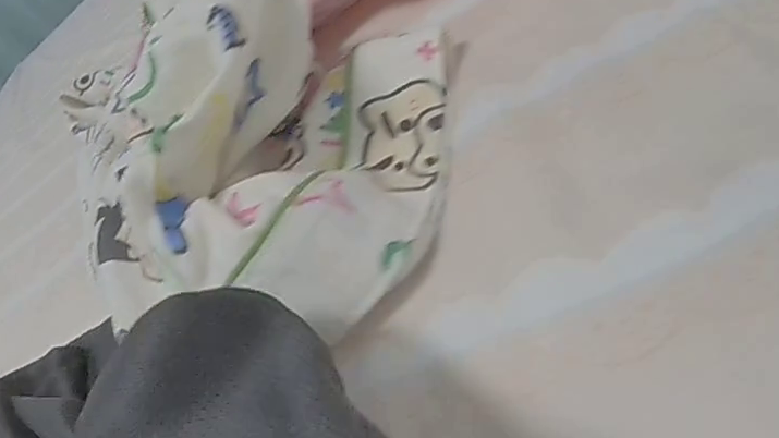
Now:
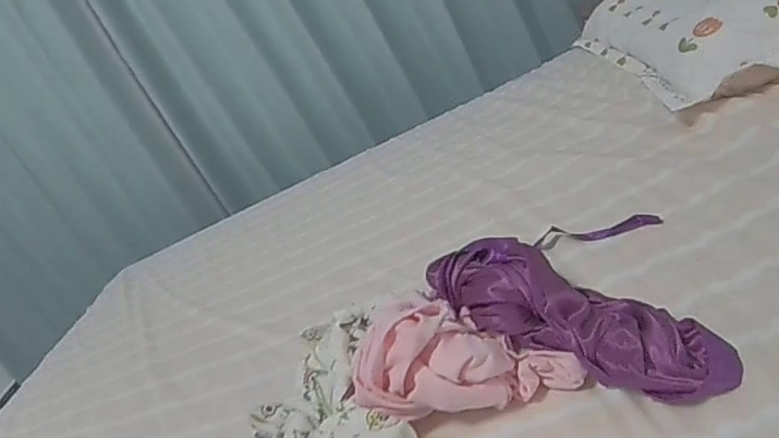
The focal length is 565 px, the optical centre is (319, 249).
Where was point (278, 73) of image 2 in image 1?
out of view
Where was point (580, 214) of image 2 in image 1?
out of view
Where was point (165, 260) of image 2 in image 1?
[55, 39]
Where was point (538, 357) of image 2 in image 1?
out of view
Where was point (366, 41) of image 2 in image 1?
out of view
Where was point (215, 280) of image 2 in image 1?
[94, 24]
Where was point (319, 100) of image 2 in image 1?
out of view
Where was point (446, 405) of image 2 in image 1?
out of view
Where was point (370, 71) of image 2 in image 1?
out of view
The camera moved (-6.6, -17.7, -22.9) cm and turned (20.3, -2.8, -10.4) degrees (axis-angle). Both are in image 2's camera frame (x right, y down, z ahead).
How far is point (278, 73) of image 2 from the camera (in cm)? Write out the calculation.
In image 1: out of view, so can't triangulate
Depth by eye ≈ 177.6 cm
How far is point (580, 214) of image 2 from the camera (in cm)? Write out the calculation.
In image 1: out of view, so can't triangulate
Depth by eye ≈ 69.2 cm
